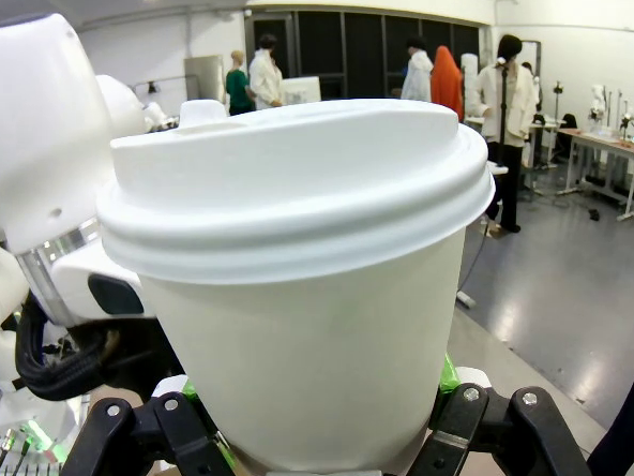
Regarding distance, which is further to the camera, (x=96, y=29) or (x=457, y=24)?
(x=457, y=24)

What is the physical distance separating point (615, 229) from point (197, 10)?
20.263 feet

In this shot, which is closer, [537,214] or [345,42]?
[537,214]

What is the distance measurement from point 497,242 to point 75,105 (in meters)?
3.164

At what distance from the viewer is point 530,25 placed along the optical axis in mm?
5020

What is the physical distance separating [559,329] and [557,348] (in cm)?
17.7

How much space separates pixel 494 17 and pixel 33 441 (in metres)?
7.910

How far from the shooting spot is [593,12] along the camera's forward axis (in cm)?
382.4

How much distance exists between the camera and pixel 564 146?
4.631 metres

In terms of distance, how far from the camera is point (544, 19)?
4.723 meters

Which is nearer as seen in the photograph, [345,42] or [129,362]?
[129,362]

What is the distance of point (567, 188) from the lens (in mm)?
4031

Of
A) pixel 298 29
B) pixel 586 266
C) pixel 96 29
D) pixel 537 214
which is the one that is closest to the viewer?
pixel 586 266

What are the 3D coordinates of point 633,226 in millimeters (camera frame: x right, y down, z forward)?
(3239, -123, 3055)

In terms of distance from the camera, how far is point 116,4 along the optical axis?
398.5 centimetres

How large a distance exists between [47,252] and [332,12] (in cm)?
659.4

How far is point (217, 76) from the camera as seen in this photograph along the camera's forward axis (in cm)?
553.0

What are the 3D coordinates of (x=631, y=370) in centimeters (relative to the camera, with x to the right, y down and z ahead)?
(166.9, 69.1, 149.5)

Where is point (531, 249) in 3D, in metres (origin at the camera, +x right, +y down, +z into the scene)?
(1.694, 0.085, 2.762)

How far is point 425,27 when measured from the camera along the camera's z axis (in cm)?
599.2

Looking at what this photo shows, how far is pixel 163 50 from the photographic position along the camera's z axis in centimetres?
514.2

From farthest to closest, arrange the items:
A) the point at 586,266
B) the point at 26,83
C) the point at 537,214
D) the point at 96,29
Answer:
the point at 96,29
the point at 537,214
the point at 586,266
the point at 26,83

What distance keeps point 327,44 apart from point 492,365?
5592 millimetres
